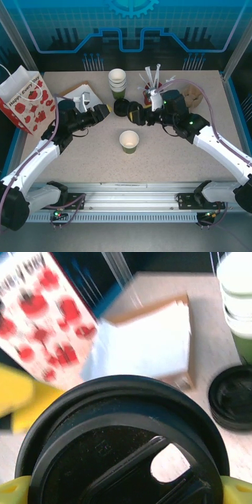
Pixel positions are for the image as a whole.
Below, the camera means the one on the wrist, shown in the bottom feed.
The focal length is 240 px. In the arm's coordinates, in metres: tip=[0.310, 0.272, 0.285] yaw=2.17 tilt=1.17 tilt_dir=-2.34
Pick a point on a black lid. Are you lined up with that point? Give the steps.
Black lid: pixel (125, 461)
Spot straight below the gripper: (126, 490)
Offset right in the picture ≈ 0.007 m
Offset up in the picture ≈ 0.005 m
Picture right, in the arm's axes = (cos(yaw), sin(yaw)) = (cos(2.17), sin(2.17)) = (-0.564, 0.826)
Picture up, in the arm's axes = (-sin(yaw), cos(yaw)) = (-0.826, -0.564)
Move = offset right × picture right + offset up × picture up = 0.007 × (-0.564, 0.826) + 0.005 × (-0.826, -0.564) = (-0.008, 0.003) m
New position = tip + move = (0.310, 0.272) + (-0.008, 0.003) = (0.302, 0.275) m
Distance to move = √((-0.008)² + 0.003²) = 0.009 m
Lined up (within 0.02 m)? 0.009 < 0.02, so yes
